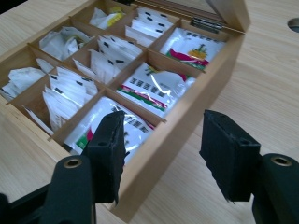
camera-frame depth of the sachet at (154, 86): 8.0 in.
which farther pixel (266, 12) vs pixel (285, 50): Pixel (266, 12).
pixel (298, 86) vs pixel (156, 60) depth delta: 1.9 in.
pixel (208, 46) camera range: 8.9 in.
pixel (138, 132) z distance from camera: 6.9 in.
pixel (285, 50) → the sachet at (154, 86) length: 9.6 in.
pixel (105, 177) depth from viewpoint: 2.9 in.
